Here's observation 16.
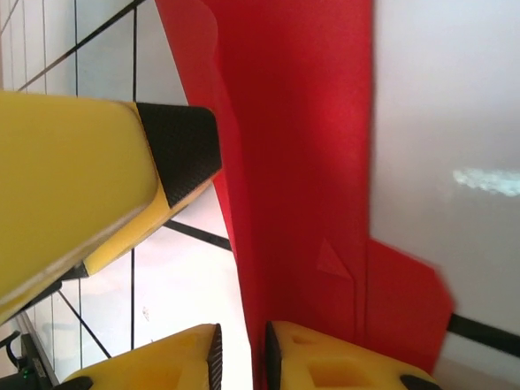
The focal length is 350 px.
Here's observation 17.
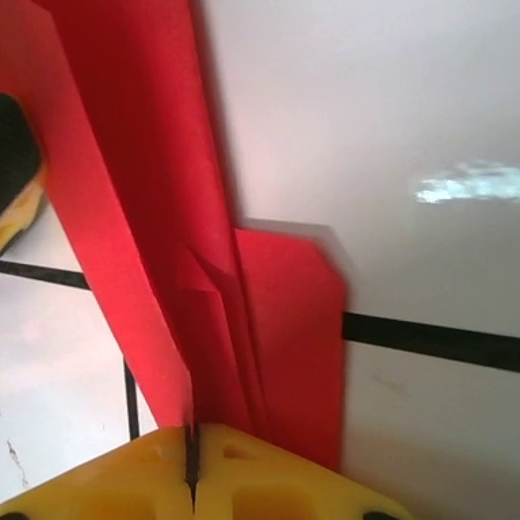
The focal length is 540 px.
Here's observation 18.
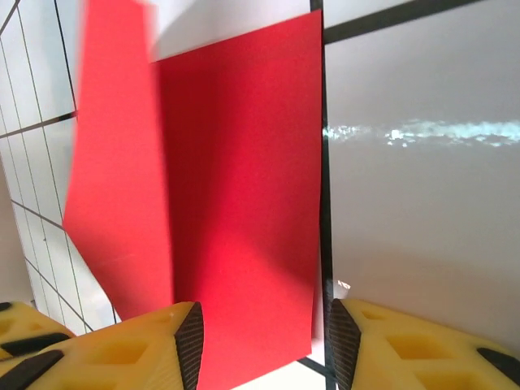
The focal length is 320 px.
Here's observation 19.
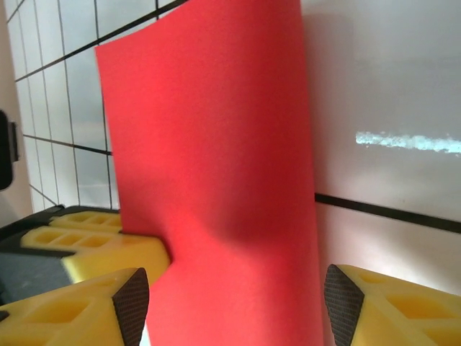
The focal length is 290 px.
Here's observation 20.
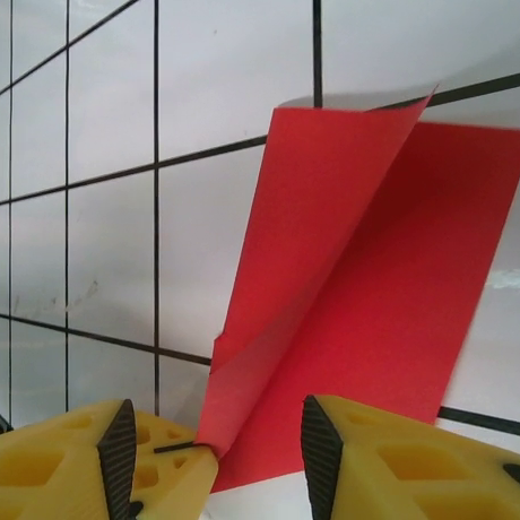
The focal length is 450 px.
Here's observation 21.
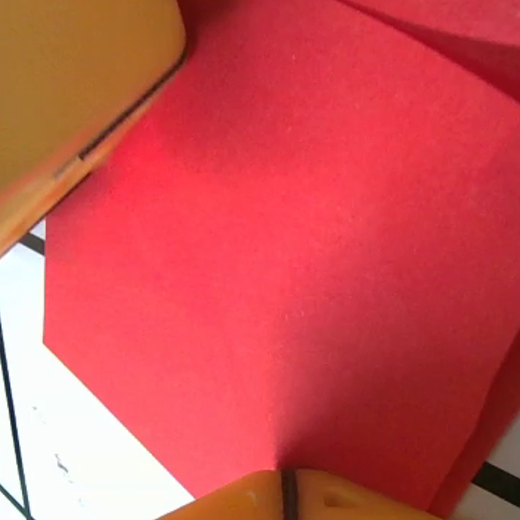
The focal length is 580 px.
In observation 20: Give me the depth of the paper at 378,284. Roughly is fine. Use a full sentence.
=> Relative to the camera, the paper at 378,284 sits at a depth of 15 cm.
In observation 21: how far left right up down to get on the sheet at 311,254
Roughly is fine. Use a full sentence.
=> For the TCP to aim directly at the sheet at 311,254, the required in-plane correction is 0 cm to the right and 4 cm up.
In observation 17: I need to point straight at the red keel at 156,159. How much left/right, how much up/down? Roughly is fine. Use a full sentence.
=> For the TCP to aim directly at the red keel at 156,159, the required in-plane correction is 1 cm to the left and 5 cm up.
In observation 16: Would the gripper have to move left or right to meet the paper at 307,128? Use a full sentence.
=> With the gripper as reference, the paper at 307,128 sits to the right.
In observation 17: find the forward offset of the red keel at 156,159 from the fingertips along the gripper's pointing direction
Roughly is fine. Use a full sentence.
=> The remaining forward travel before the fingers are even with the red keel at 156,159 is 2 cm.
